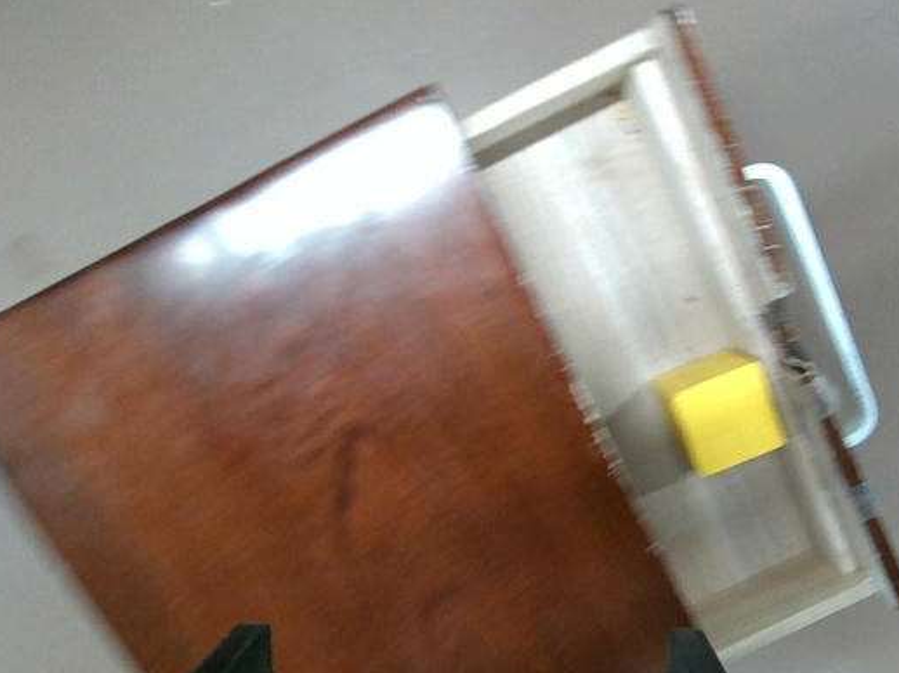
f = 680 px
Which side edge of the image, left or right, would the handle reach if pushed sideways along the longest route out?
=> left
Which vertical edge of the frame is the closest one to the handle, right or left?
=> right
Which way, left or right, would I slide the gripper in a photo edit to move it away from the yellow block at pixel x=719, y=398?
=> left
If a scanner read this picture from top to bottom, which of the yellow block at pixel x=719, y=398 or the handle would get scanned last?
=> the yellow block
